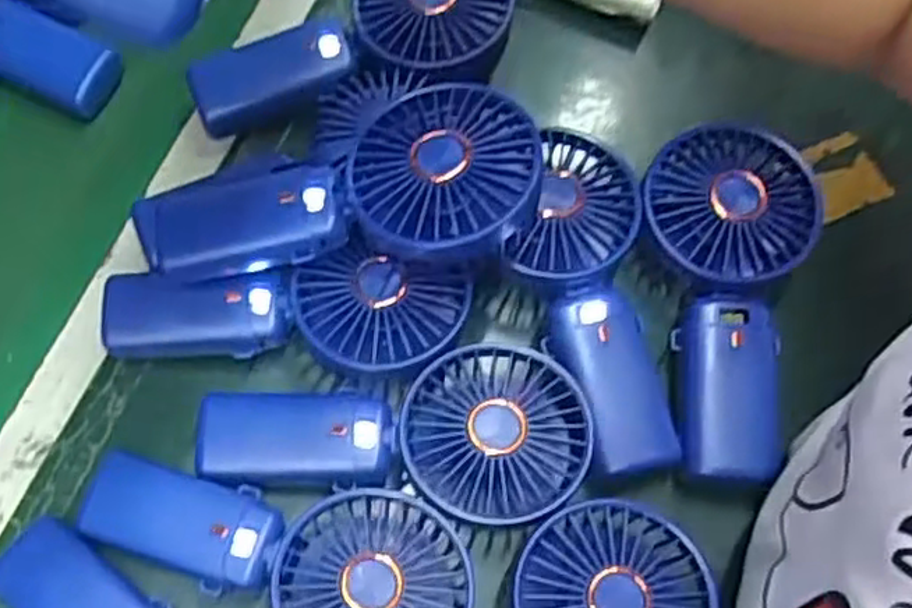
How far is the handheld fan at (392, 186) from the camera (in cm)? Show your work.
Endpoints: (153, 270), (541, 141)
Real size: about 19.5 cm
Size in pixels = sqrt((541 - 153)^2 + (270 - 141)^2) = 409 px
Focal length: about 890 px
Distance from the camera = focal length * real size / size in pixels = 890 * 19.5 / 409 = 42.4 cm
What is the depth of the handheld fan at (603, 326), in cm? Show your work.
Endpoints: (557, 130), (611, 482)
Real size: about 17.9 cm
Size in pixels = sqrt((611 - 557)^2 + (482 - 130)^2) = 356 px
Distance from the camera = focal length * real size / size in pixels = 890 * 17.9 / 356 = 44.7 cm
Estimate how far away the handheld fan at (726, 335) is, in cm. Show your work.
Endpoints: (733, 124), (733, 486)
Real size: about 18.5 cm
Size in pixels = 486 - 124 = 362 px
Distance from the camera = focal length * real size / size in pixels = 890 * 18.5 / 362 = 45.5 cm
